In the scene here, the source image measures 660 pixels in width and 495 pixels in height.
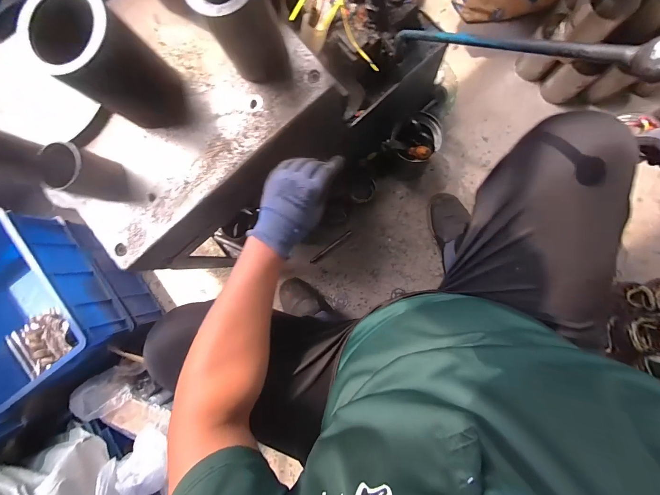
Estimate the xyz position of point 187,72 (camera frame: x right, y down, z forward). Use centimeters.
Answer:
(-23.3, -28.6, 49.1)

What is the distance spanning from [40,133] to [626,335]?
127.1 centimetres

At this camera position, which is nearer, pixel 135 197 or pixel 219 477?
pixel 219 477

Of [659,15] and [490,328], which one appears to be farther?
[659,15]

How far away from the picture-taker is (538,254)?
0.395m

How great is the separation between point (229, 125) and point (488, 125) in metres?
0.729

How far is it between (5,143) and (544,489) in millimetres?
653

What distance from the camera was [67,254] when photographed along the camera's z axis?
0.788 meters

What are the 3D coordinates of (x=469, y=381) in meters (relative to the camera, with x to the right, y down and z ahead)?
(0.132, 0.127, 0.285)

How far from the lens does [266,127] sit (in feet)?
1.552

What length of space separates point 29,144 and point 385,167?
72.0 cm

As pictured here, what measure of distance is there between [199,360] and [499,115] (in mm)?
946

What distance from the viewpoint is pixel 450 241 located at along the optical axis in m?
0.775

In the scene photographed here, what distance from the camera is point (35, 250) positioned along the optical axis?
2.365 feet

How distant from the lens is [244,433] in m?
0.371

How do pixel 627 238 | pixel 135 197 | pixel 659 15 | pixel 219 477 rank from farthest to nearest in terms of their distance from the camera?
pixel 627 238 > pixel 659 15 > pixel 135 197 > pixel 219 477

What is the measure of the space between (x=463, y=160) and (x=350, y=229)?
1.217ft

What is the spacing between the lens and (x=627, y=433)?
204mm

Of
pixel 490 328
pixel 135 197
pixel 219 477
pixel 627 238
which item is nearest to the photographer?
pixel 219 477

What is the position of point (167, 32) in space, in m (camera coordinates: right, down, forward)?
(-0.271, -0.358, 0.501)

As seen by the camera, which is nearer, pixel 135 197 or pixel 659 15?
pixel 135 197

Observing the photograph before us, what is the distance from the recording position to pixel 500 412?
0.247 m

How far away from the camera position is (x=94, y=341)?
71.8 cm
